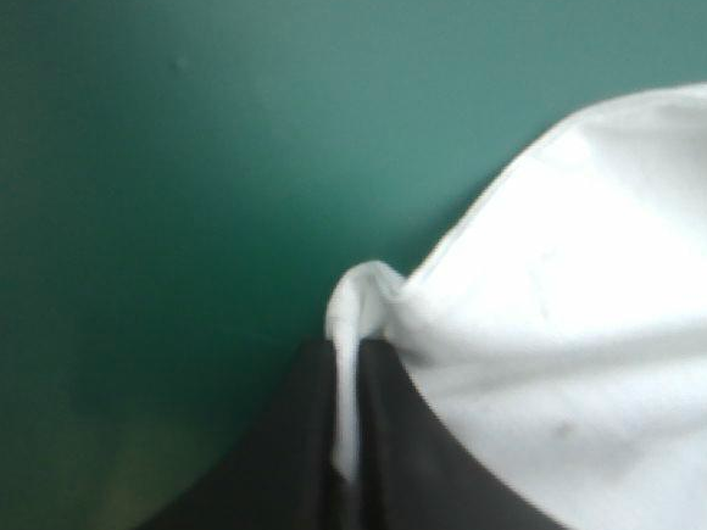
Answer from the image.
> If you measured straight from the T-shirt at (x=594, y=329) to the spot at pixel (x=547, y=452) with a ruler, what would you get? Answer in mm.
Approximately 26 mm
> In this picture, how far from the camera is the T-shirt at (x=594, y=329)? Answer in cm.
Approximately 12.0 cm
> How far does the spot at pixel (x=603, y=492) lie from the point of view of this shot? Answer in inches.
Approximately 5.0 in
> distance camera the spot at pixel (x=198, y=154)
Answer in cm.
Approximately 12.6 cm
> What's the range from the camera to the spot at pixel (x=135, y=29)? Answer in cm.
Approximately 12.5 cm
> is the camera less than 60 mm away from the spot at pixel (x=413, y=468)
Nope
